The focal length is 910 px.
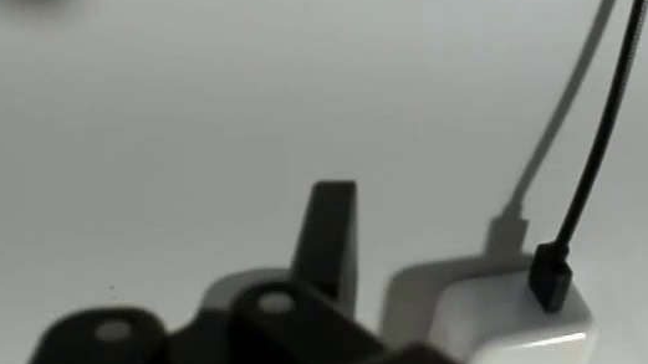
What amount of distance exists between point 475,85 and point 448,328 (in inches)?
3.21

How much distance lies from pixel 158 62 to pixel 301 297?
104mm

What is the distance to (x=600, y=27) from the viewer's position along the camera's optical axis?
23.4 cm

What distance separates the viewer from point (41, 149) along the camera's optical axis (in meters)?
0.217

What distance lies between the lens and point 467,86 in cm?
23.5

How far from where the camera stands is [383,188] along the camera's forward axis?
9.91 inches

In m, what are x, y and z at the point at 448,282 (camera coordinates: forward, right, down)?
(0.285, 0.039, 0.031)

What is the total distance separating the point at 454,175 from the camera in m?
0.256

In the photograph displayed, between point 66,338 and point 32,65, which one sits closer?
point 66,338

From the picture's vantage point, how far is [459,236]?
273 mm

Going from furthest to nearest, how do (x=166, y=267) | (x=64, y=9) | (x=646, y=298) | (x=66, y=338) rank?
(x=646, y=298), (x=166, y=267), (x=64, y=9), (x=66, y=338)

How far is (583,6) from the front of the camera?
22.7cm

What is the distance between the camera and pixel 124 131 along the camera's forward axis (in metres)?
0.219

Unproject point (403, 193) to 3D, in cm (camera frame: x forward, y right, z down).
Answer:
(25.5, 2.3, 0.3)

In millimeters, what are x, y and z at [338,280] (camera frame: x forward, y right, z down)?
(128, 2, 13)

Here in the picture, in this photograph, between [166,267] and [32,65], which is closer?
[32,65]

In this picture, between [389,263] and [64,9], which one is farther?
[389,263]

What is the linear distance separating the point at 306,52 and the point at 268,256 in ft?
0.219

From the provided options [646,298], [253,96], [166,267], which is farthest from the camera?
[646,298]

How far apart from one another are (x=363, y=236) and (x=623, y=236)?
93mm

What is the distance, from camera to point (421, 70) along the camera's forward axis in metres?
0.228

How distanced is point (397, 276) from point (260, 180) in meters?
0.061
